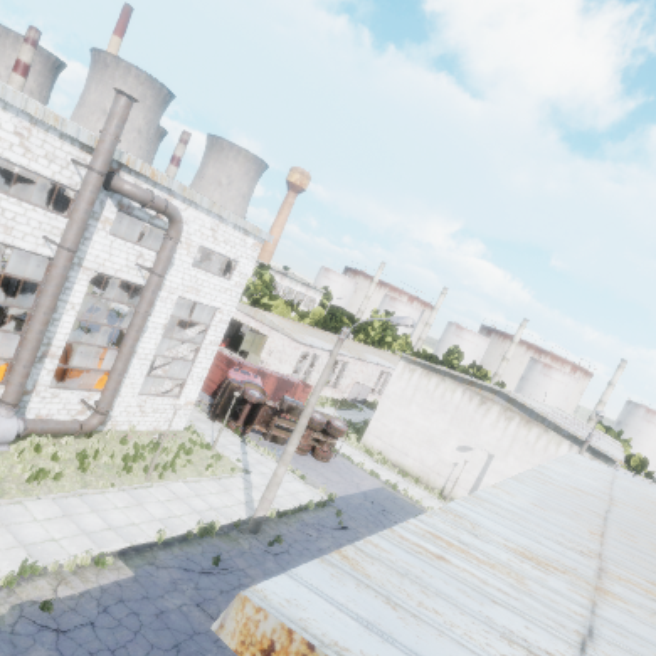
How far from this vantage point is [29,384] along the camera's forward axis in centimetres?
2061

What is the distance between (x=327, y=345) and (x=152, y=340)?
1197 inches

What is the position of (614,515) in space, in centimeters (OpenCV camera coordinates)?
(510, 338, 927)

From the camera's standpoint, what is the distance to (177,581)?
15917mm

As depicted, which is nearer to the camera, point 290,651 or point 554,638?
point 290,651

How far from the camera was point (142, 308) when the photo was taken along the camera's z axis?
2210 cm

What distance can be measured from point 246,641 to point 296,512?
2316cm

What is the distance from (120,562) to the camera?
15.6 m

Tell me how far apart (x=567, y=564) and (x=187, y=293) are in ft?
73.3

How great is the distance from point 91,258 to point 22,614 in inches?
505

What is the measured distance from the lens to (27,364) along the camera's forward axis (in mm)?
18881

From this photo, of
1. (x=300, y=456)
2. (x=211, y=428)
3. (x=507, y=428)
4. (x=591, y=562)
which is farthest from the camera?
(x=507, y=428)

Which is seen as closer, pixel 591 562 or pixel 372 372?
pixel 591 562

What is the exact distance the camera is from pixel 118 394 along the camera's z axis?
24280 mm

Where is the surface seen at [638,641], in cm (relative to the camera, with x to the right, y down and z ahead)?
(236, 240, 387)

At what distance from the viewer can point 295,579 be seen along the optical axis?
3004mm

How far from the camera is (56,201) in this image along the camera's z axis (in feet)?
121

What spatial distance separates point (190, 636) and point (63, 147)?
52.0 feet

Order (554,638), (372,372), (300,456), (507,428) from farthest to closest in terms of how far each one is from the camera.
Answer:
(372,372)
(507,428)
(300,456)
(554,638)

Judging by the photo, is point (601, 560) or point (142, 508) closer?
point (601, 560)

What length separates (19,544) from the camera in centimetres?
1458

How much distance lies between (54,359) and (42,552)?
8.60 metres

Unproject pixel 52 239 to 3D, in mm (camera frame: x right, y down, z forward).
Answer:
(-9672, -2982, 19360)
